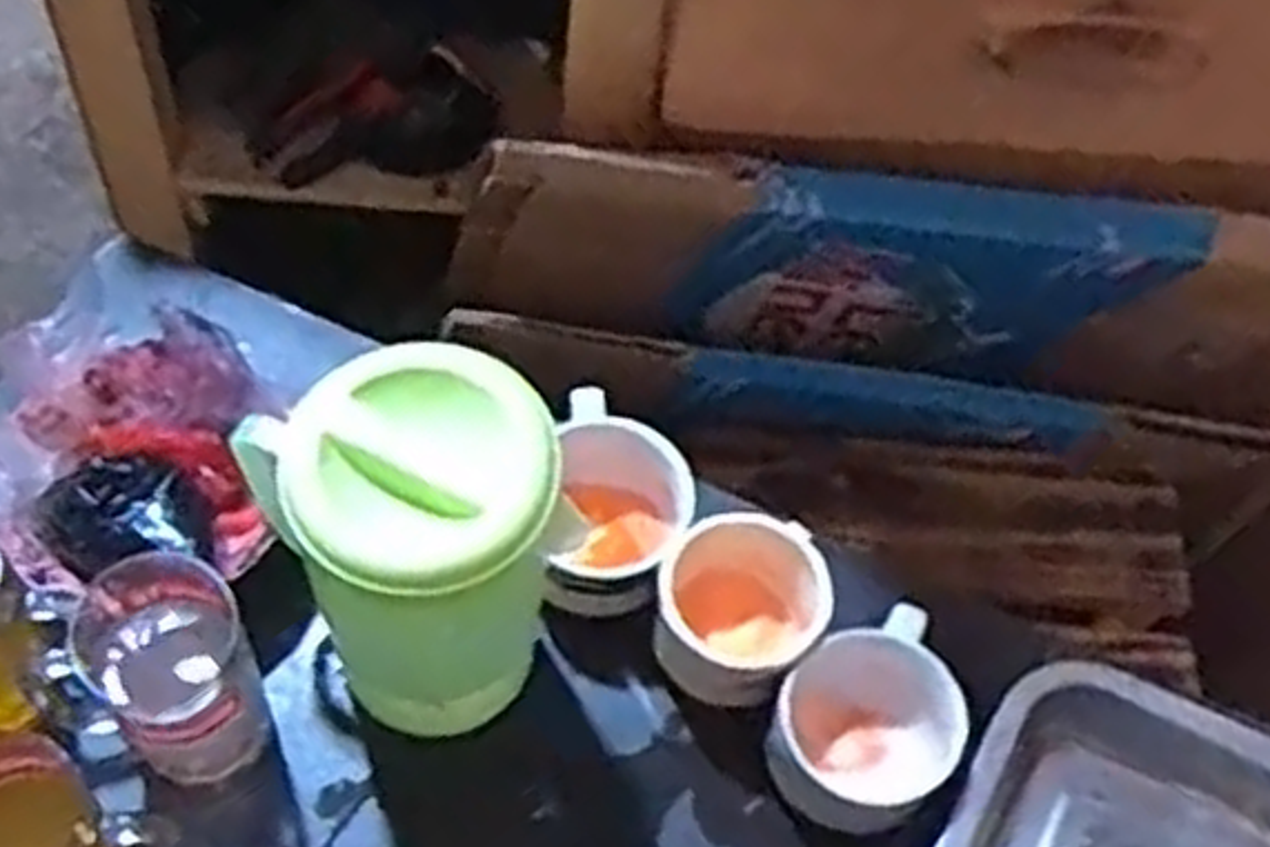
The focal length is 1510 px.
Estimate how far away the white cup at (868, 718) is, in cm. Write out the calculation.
Endpoints: (771, 778), (961, 685)
True size ≈ 10.0 cm
Size in the image = √((961 - 771)² + (778 - 685)²) = 212 px
Distance = focal length · true size / size in the image = 1510 · 10.0 / 212 = 71.2 cm
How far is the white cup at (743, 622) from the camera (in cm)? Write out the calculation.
Endpoints: (743, 511), (743, 708)
True size ≈ 9.4 cm
Size in the image = 708 - 511 = 197 px
Distance = focal length · true size / size in the image = 1510 · 9.4 / 197 = 72.1 cm
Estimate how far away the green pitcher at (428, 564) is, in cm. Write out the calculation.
Endpoints: (336, 367), (508, 709)
True size ≈ 16.7 cm
Size in the image = √((508 - 336)² + (709 - 367)²) = 383 px
Distance = focal length · true size / size in the image = 1510 · 16.7 / 383 = 65.8 cm
